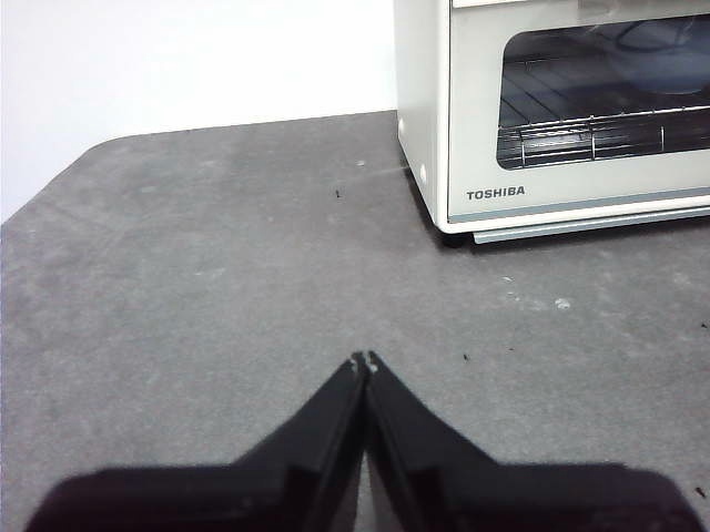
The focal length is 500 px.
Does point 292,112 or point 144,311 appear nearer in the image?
point 144,311

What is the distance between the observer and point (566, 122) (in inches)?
13.21

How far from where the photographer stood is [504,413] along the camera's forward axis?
262 millimetres

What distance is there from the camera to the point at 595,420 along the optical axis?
0.254 meters

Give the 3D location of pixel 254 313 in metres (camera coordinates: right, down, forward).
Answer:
(-0.076, 0.033, 0.354)

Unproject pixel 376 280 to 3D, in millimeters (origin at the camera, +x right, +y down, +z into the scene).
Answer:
(10, 11, 372)

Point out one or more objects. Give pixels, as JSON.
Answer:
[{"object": "oven", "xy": [555, 111]}]

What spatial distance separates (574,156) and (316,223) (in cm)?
22.0

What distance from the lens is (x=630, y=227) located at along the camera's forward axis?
1.327 feet

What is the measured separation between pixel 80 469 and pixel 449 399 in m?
0.194

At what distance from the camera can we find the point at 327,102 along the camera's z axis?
73.0cm

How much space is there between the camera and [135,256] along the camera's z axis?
43.4 centimetres

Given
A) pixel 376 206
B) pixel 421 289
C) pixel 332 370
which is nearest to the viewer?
pixel 332 370

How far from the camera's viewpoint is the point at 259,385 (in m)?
0.295

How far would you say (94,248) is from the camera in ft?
1.485

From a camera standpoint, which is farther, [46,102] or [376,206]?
[46,102]

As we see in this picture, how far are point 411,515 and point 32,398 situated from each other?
313 mm

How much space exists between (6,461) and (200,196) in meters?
0.321
